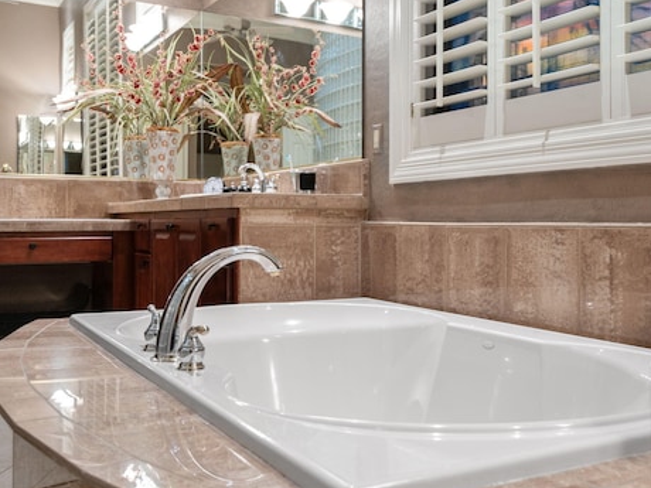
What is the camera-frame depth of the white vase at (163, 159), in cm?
403.5
